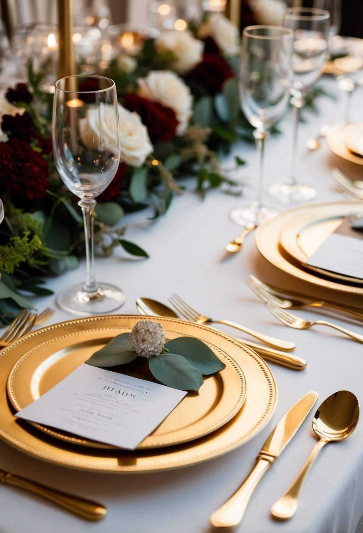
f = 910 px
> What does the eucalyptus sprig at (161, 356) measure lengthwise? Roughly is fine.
Estimated 13cm.
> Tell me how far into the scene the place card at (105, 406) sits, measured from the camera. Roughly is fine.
The camera is 89cm from the place card at (105, 406).
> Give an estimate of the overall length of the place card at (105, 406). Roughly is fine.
Approximately 15cm.
